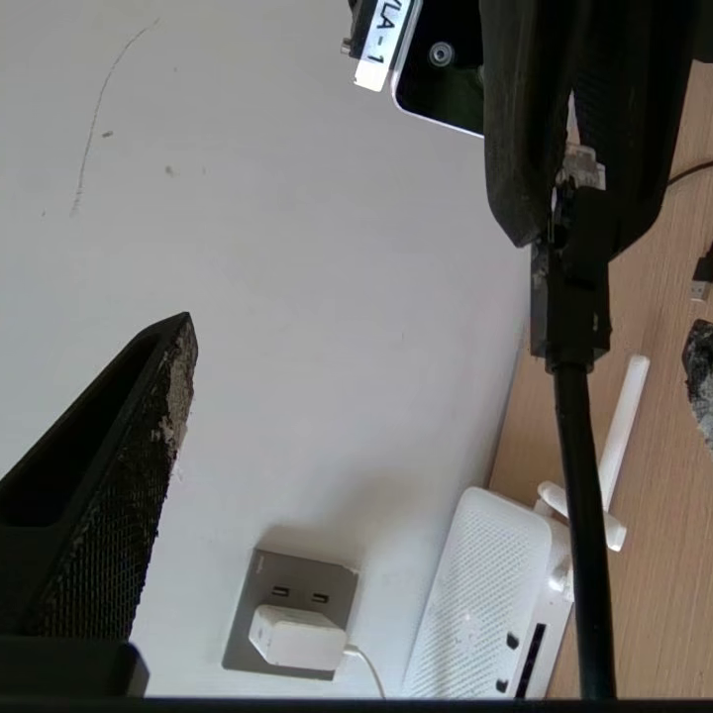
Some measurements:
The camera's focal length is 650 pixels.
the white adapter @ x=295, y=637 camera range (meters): 0.457
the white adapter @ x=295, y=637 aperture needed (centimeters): 3.9
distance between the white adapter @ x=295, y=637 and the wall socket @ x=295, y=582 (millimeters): 46
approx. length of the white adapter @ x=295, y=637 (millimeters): 71
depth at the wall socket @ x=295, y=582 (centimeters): 49.5
